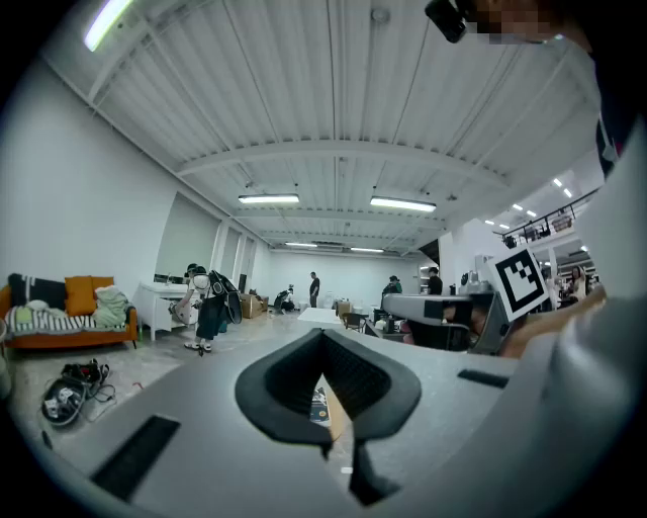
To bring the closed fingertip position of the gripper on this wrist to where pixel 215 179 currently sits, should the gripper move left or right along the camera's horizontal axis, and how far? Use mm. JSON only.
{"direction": "left", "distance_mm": 2032}

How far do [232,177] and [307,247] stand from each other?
11.478 ft

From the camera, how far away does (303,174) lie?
231.7 cm

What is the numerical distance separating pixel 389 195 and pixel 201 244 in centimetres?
419.6

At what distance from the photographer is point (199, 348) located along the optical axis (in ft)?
5.346

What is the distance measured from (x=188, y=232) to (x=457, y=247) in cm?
595.2

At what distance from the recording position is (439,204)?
2642mm

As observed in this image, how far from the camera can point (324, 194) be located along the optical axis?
9.423 feet

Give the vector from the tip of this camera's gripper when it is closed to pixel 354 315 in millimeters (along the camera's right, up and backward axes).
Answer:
(611, -1105, -2740)

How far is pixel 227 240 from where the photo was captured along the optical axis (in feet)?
13.012

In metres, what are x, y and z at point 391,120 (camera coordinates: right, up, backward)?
(0.745, 1.464, -1.243)

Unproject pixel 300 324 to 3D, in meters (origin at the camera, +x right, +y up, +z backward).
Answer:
(-0.363, -1.127, -2.387)

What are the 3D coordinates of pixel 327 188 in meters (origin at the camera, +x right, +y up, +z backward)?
(0.079, 1.240, -2.662)

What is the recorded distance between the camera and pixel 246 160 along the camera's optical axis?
172.1cm

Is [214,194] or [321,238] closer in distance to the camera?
[214,194]

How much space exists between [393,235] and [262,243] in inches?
179.06

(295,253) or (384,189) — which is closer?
(384,189)

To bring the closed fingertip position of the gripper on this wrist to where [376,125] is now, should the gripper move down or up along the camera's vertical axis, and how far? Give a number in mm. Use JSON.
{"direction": "up", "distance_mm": 1506}

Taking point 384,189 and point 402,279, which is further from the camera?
point 402,279

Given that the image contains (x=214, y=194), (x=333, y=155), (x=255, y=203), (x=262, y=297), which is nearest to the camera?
(x=333, y=155)

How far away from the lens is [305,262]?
537.8cm

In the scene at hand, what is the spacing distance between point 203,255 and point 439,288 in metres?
5.778

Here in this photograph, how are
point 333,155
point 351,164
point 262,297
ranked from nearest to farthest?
point 333,155
point 351,164
point 262,297

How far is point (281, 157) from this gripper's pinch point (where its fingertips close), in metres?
2.112

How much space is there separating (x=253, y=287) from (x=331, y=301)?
9.055 feet

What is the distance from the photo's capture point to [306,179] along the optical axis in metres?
2.435

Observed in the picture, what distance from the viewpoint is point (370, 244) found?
4983mm
